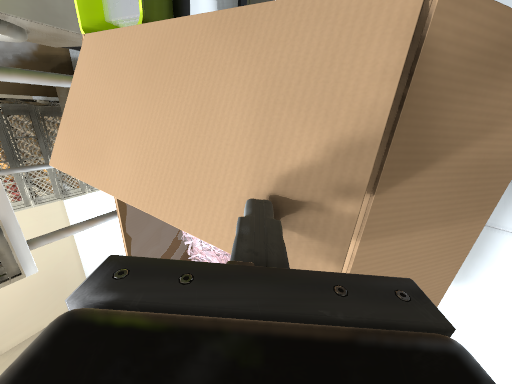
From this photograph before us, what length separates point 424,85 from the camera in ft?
0.528

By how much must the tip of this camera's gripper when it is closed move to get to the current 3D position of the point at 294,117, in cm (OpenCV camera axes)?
(2.9, -7.5, 0.4)

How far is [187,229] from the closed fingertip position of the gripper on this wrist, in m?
0.083

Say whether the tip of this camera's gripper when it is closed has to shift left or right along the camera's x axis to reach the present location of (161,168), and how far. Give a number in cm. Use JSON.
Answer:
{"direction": "left", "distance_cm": 10.6}

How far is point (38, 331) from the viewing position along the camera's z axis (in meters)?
2.478

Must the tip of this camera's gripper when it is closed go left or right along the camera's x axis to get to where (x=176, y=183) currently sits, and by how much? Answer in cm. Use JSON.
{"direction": "left", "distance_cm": 8.5}

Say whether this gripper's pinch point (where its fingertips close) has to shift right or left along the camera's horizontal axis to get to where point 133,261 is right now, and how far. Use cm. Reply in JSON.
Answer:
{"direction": "left", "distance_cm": 4.4}

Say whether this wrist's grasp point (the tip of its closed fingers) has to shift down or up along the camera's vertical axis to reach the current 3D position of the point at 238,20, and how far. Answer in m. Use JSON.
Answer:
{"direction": "up", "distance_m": 0.184}

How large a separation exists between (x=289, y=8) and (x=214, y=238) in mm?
214

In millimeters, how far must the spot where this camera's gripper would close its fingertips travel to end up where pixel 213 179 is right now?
59

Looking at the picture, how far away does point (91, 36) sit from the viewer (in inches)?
13.32

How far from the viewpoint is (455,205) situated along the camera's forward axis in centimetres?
24.4

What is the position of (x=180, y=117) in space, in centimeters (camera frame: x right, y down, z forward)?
(-8.2, -8.1, 22.5)

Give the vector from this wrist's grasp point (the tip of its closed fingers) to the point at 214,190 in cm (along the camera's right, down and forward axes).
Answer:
(-4.1, -1.6, 3.1)

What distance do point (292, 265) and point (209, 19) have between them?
10.31 inches

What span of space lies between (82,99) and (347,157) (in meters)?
0.403

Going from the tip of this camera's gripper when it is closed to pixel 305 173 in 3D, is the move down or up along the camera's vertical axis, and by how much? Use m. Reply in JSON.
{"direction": "up", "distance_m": 0.029}

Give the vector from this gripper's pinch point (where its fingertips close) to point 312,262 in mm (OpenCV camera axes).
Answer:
(39, 36, -15)

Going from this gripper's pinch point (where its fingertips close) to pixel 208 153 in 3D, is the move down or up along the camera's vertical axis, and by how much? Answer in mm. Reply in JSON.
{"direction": "up", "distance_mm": 52}

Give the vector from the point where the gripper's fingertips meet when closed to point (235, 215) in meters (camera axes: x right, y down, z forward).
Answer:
(-0.020, 0.006, 0.018)
